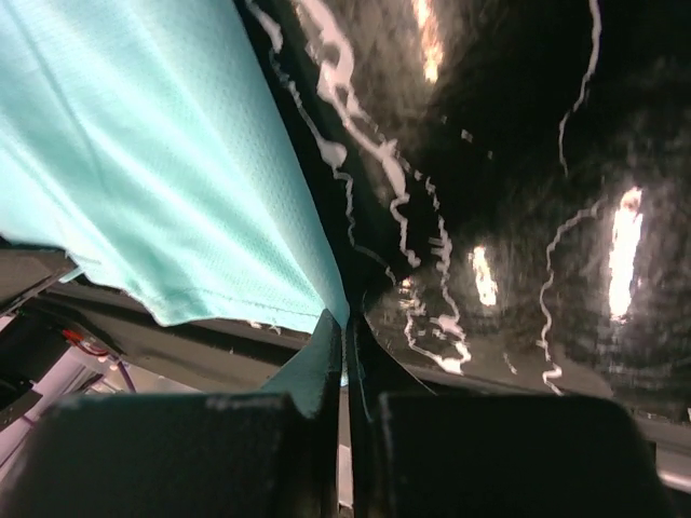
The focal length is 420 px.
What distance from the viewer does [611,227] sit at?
0.279 ft

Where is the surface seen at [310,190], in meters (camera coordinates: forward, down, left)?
(0.117, -0.020, 0.011)

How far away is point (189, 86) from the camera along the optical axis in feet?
0.325

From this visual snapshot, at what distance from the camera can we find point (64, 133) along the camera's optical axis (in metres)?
0.148

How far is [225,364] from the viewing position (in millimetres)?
305

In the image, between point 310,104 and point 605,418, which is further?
point 310,104

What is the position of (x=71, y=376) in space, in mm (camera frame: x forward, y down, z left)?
(766, 206, 509)

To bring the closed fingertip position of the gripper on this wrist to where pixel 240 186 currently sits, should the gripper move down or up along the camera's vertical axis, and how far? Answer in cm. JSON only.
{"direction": "up", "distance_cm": 4.2}

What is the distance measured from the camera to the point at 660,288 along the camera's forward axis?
3.61 inches

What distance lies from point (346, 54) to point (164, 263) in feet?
0.468

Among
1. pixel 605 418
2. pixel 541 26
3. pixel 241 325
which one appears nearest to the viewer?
pixel 605 418

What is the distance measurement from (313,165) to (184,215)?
6.5cm

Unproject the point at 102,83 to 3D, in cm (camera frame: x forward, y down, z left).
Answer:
(11.9, -5.1, 7.0)

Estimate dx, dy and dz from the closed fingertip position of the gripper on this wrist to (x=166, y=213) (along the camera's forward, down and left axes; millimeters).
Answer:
(6, -38, 66)

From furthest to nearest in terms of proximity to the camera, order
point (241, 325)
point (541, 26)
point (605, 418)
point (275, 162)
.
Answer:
1. point (241, 325)
2. point (275, 162)
3. point (541, 26)
4. point (605, 418)

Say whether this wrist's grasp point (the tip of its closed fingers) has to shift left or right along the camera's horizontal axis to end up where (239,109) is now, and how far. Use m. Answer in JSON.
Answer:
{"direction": "left", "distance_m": 0.024}

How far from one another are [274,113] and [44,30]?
2.78 inches

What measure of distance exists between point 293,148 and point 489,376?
0.352 ft

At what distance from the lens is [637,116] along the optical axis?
0.067 meters

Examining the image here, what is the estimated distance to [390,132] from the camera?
0.297 feet

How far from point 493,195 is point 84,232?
19.7 cm

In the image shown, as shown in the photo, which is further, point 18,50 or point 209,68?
point 18,50

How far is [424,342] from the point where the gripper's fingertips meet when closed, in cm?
3.2

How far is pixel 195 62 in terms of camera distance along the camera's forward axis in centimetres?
9.3

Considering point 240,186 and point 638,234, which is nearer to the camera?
point 638,234

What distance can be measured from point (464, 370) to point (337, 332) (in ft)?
0.214

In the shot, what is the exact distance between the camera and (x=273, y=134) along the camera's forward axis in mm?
101
